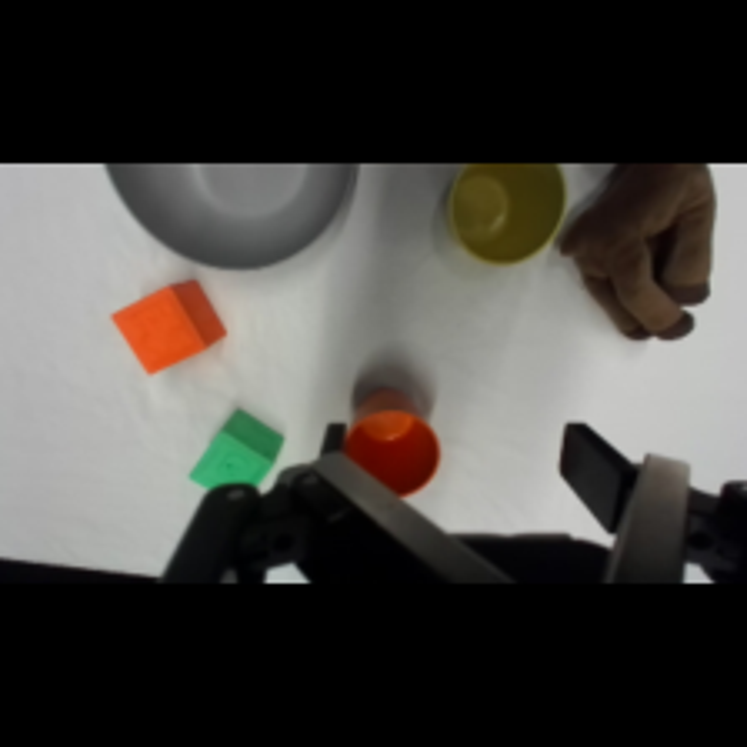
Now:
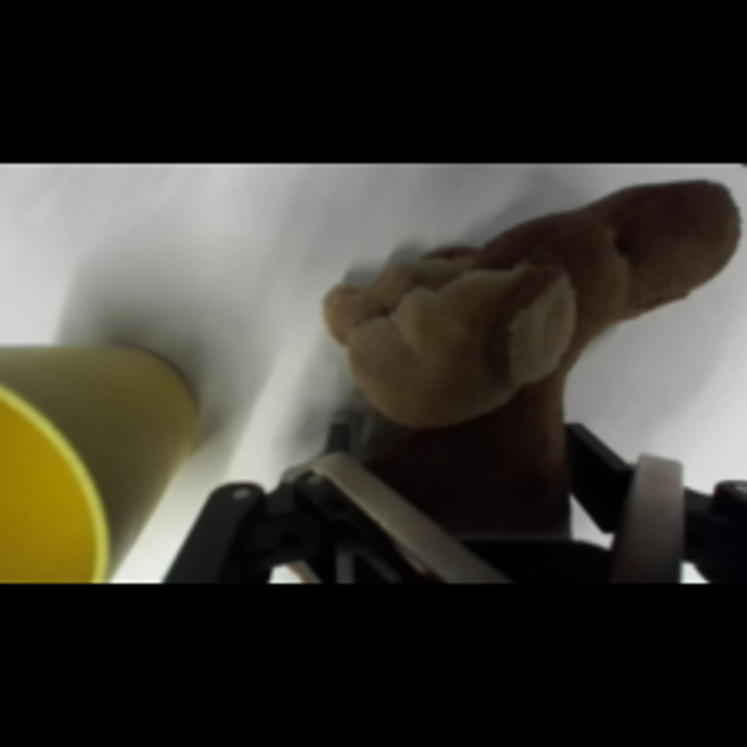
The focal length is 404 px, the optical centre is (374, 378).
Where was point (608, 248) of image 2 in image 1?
out of view
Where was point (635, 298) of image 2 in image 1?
out of view
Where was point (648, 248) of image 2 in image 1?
out of view
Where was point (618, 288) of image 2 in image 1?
out of view
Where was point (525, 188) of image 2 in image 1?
out of view
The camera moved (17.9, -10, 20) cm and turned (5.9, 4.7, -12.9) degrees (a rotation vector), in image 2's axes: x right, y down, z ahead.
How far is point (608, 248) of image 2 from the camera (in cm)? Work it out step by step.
Match in image 1: out of view, so can't triangulate
Estimated depth: about 11.2 cm
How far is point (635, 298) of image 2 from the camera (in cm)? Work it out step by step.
Match in image 1: out of view, so can't triangulate
Estimated depth: about 11.7 cm
